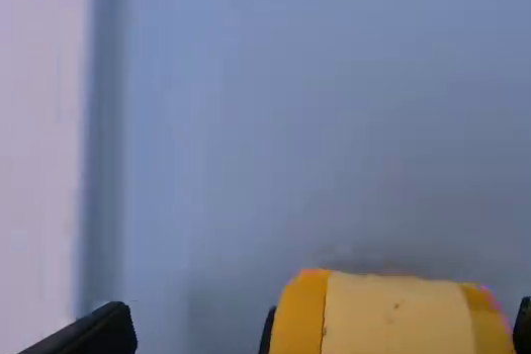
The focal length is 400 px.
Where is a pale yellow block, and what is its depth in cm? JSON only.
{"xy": [407, 321], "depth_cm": 8.1}
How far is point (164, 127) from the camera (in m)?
0.129
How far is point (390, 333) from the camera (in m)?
0.079
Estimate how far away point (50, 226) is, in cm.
13.0
